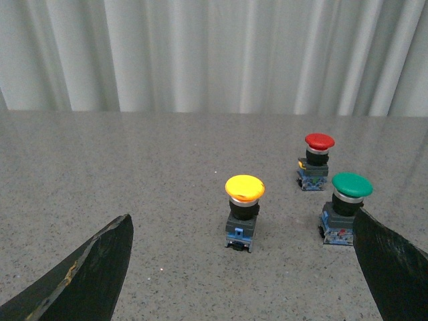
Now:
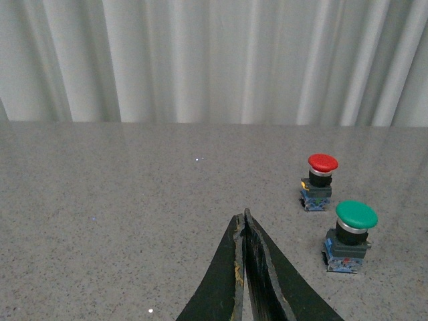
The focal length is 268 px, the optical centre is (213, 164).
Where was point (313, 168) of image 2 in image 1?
[310, 147]
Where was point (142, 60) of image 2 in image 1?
[141, 49]
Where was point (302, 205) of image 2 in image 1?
[299, 185]
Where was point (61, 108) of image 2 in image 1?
[60, 97]
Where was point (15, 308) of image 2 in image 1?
[14, 276]
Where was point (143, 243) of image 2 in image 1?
[141, 218]
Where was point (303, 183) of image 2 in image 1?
[300, 162]
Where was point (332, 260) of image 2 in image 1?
[328, 232]
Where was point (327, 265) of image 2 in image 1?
[323, 237]
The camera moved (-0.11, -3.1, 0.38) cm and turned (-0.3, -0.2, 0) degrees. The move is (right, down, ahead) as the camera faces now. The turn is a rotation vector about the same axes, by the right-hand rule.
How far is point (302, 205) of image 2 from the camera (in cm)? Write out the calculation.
Same point in image 1: (299, 185)
Lens distortion: small
Corrected for the turn = (299, 185) rotated by (0.3, 0.2, 0) degrees = (300, 184)
Shift in y = 184 − 205 = -21 px
Pixels from centre = 184 − 164 = 20 px
Depth = (focal length × move down − pixels from centre × move ahead) / shift = (268 × (-3.1) − 20 × 0.38) / (-21) = (-830.8 − 7.6) / (-21) = -838.4 / (-21) = 39.9 cm
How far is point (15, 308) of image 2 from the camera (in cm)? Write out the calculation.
Same point in image 1: (14, 276)
Lens distortion: small
Corrected for the turn = (14, 276) rotated by (0.3, 0.2, 0) degrees = (16, 274)
Shift in y = 274 − 308 = -34 px
Pixels from centre = 274 − 164 = 110 px
Depth = (focal length × move down − pixels from centre × move ahead) / shift = (268 × (-3.1) − 110 × 0.38) / (-34) = (-830.8 − 41.8) / (-34) = -872.6 / (-34) = 25.7 cm
